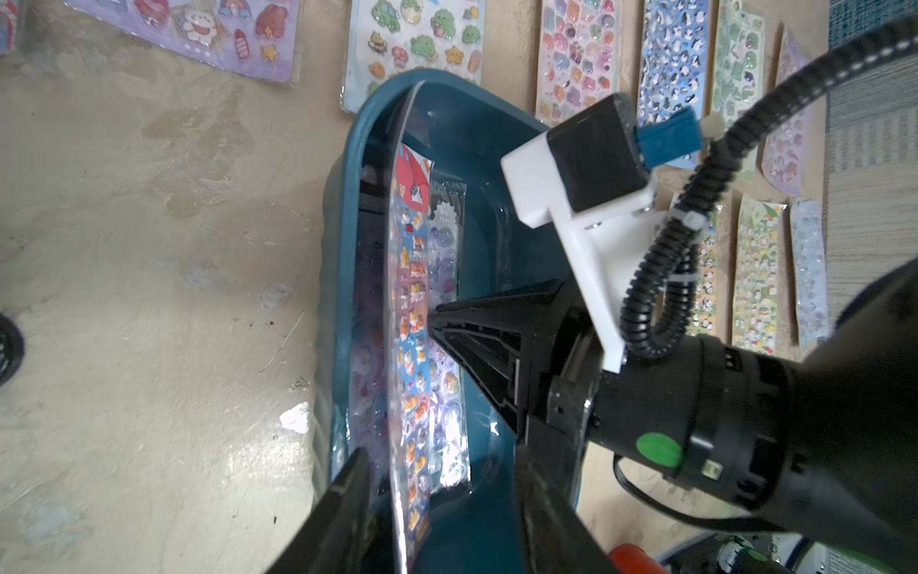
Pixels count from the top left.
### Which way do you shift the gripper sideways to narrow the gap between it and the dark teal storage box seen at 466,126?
right

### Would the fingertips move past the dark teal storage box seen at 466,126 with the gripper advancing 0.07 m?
No

